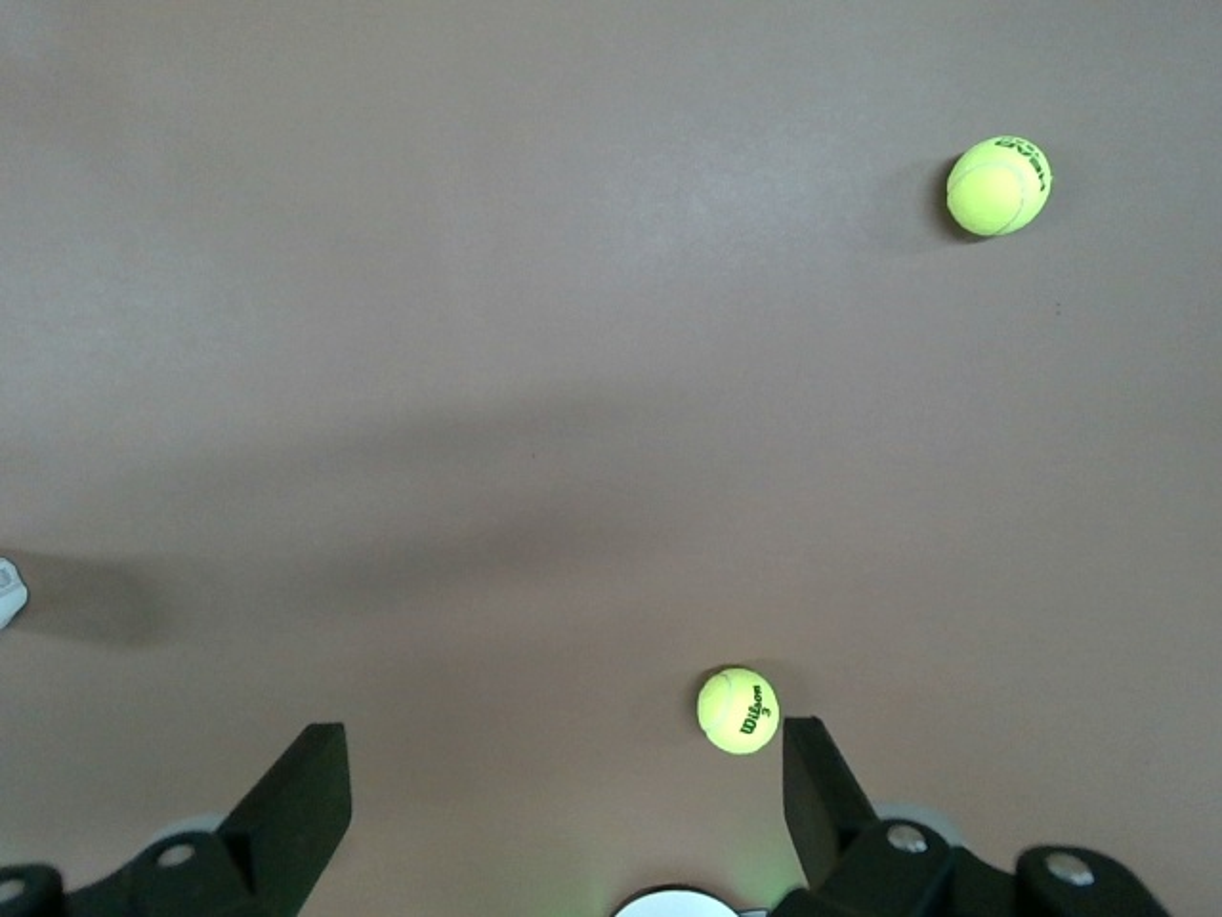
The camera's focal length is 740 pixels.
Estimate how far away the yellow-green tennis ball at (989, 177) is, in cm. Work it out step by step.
Actual size ≈ 6.6 cm
Edges: (965, 153), (1031, 219)
Size in the image = √((1031 − 965)² + (219 − 153)²) = 93 px
Distance from the camera = focal length × actual size / size in the image = 740 × 6.6 / 93 = 52.5 cm
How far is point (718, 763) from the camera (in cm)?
68.0
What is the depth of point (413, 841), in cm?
70.4
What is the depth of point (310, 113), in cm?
55.5
